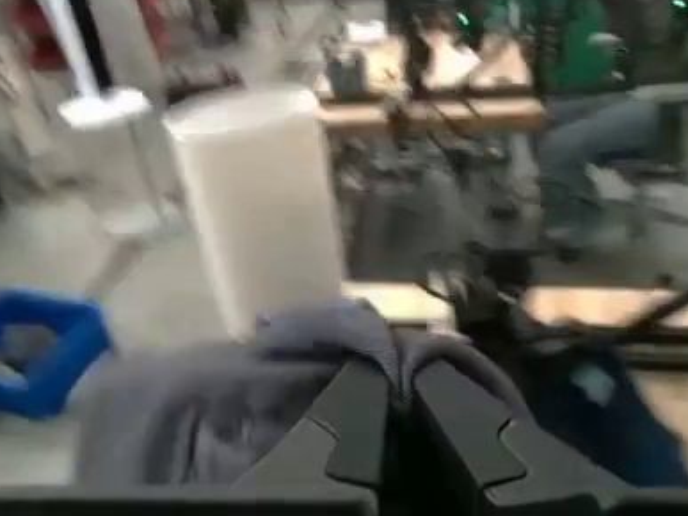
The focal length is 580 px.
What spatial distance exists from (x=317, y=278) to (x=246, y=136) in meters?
0.181

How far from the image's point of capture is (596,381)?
0.651m

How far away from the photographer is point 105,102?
9.808 ft

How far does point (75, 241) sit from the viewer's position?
310.0cm

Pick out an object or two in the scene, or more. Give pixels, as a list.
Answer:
- dark grey garment (338,344)

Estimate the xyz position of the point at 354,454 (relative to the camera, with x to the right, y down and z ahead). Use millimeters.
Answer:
(1, 22, 64)

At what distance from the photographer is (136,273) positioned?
9.099 ft

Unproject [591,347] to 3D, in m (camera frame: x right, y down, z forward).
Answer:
(0.256, 0.093, 0.591)

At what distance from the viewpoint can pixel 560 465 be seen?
6.2 centimetres

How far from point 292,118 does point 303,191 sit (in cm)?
7.4

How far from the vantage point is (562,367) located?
630 mm

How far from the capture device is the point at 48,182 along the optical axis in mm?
3781

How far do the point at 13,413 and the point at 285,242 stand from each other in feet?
6.215

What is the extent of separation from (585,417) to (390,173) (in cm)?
238.6

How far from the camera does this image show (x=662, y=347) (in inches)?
30.50

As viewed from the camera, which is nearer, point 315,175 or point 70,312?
point 315,175

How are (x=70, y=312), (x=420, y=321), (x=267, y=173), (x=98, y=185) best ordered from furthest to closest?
1. (x=98, y=185)
2. (x=70, y=312)
3. (x=420, y=321)
4. (x=267, y=173)

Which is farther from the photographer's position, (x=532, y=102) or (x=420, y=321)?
(x=532, y=102)
